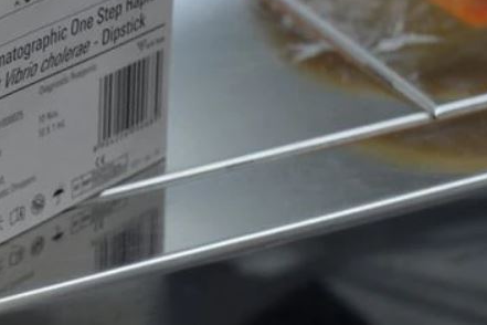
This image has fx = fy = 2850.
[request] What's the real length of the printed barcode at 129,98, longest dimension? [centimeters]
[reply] 3.2 cm
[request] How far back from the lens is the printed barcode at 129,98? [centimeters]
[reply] 81.1 cm
